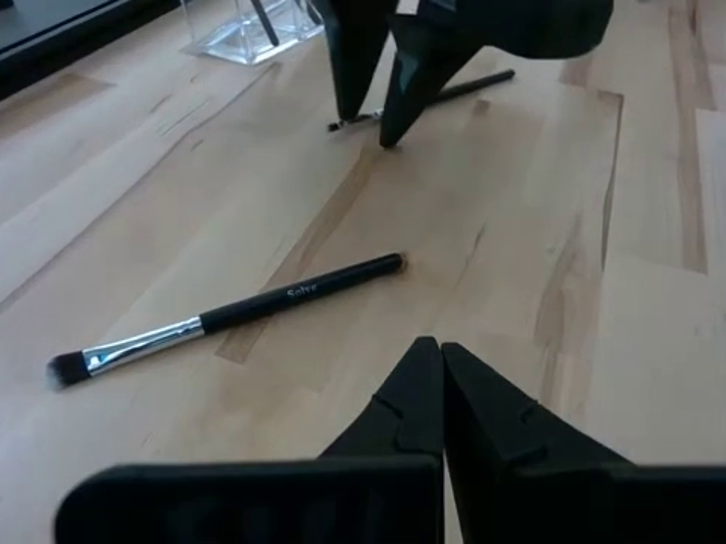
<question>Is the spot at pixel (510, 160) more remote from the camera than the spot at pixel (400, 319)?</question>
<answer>Yep.</answer>
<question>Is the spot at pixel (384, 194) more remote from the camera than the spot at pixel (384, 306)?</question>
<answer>Yep.</answer>
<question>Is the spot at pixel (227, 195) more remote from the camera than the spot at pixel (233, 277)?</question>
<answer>Yep.</answer>
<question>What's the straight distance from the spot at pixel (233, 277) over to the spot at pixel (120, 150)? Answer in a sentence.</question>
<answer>They're about 12.4 centimeters apart.</answer>
